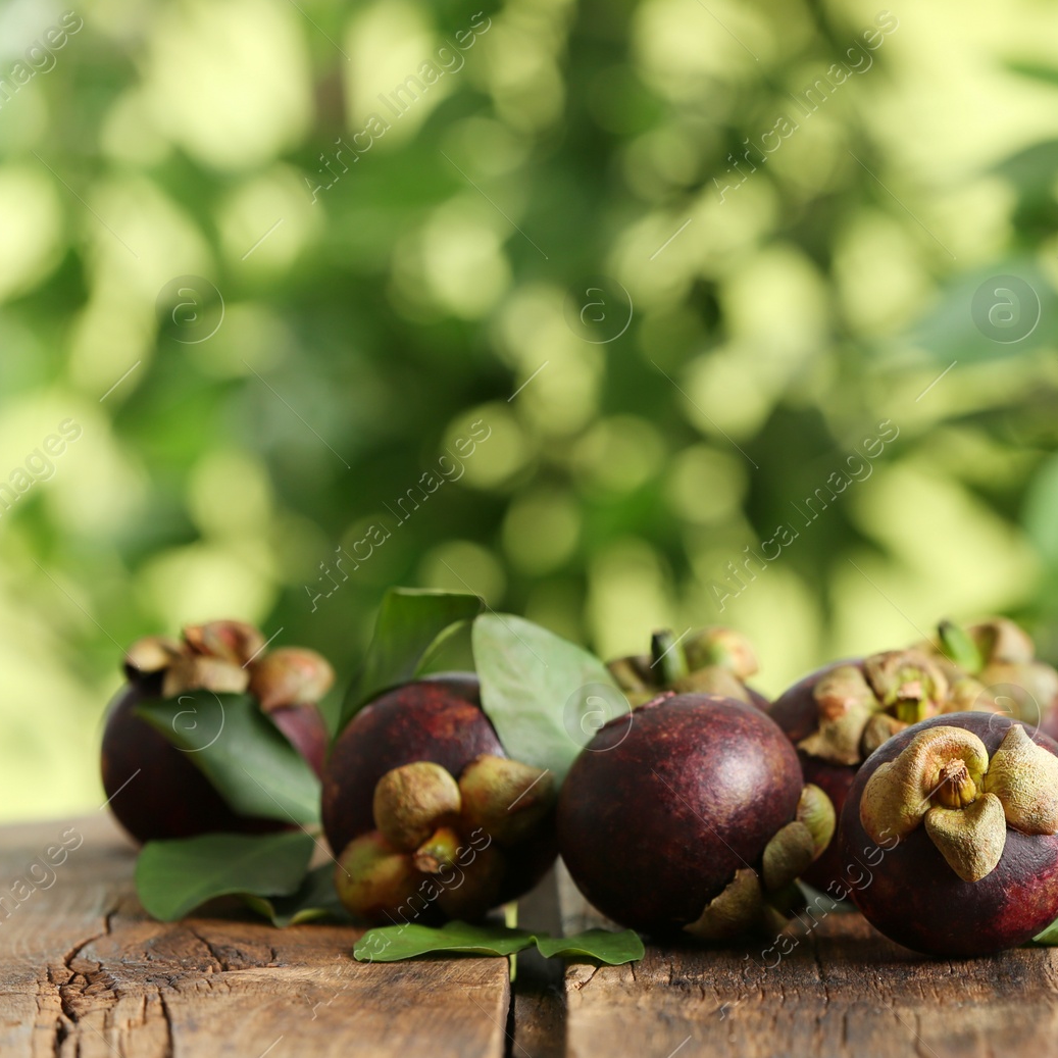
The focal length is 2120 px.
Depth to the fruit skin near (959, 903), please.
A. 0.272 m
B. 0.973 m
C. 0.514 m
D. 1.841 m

C. 0.514 m

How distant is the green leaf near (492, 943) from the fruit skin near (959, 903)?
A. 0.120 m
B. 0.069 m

A. 0.120 m

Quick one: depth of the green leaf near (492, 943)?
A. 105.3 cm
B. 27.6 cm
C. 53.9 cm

C. 53.9 cm

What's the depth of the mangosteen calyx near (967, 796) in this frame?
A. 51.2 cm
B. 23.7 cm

A. 51.2 cm

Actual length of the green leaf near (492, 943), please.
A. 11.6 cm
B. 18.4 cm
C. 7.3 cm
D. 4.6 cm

C. 7.3 cm

